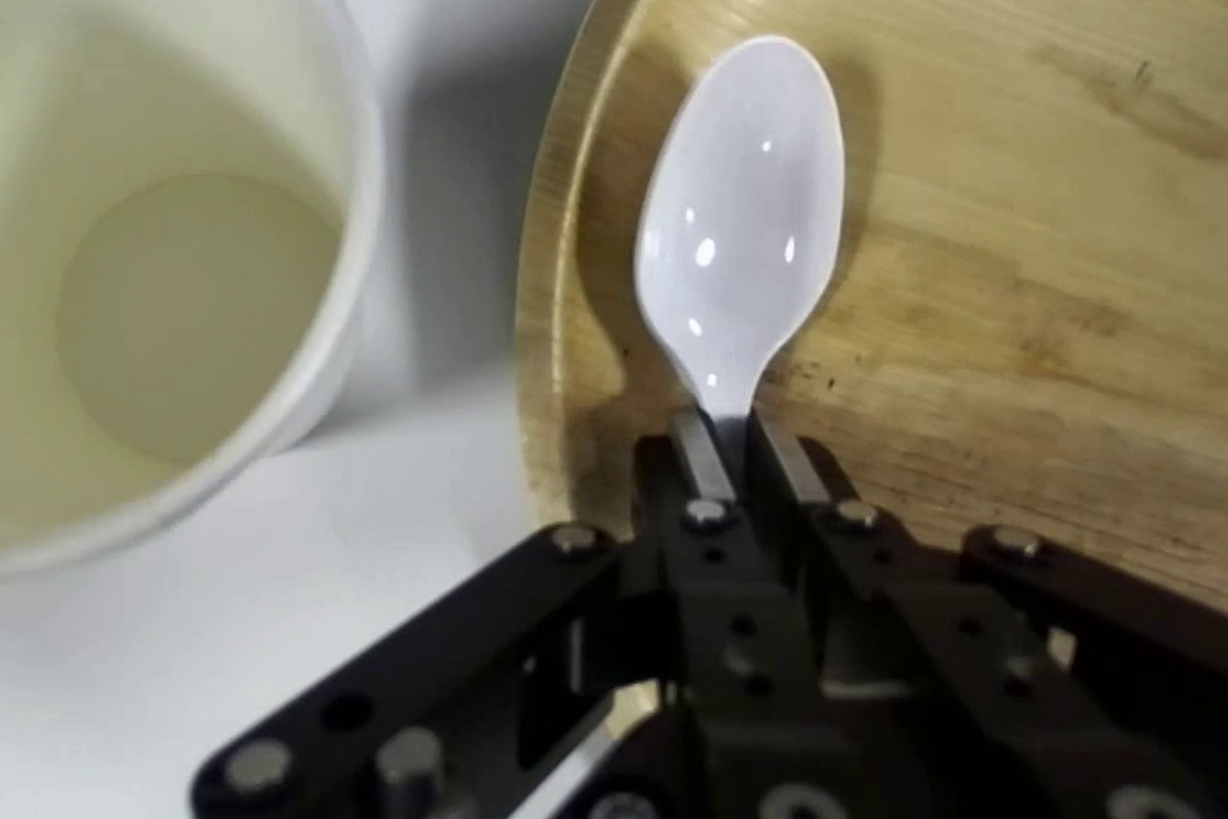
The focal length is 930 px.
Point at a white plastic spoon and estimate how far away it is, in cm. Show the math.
Pixel: (744, 190)
Opposite edges: (683, 380), (806, 51)
Size in pixels = sqrt((806 - 683)^2 + (380 - 51)^2) = 351 px
True size ≈ 6.0 cm
Depth = focal length * true size / size in pixels = 930 * 6.0 / 351 = 15.9 cm
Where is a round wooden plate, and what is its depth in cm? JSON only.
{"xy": [1113, 322], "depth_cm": 17.1}
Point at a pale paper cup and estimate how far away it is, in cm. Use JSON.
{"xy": [180, 322], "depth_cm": 16.8}
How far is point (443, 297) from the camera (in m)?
0.173
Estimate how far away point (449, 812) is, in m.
0.089
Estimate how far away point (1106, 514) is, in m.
0.172
